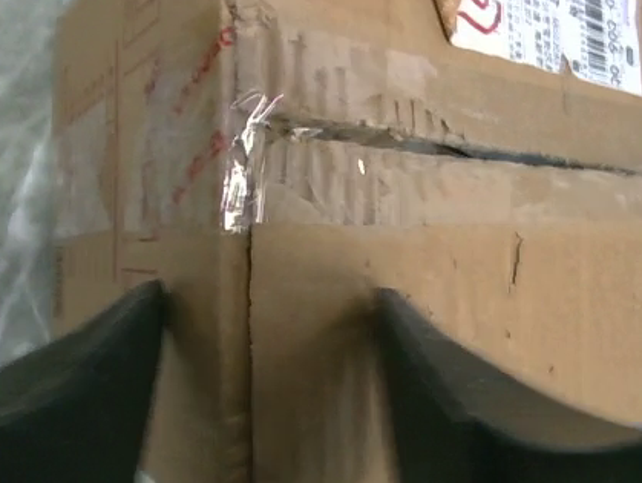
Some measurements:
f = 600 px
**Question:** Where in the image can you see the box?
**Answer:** (449, 164)

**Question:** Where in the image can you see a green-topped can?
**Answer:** not in the image

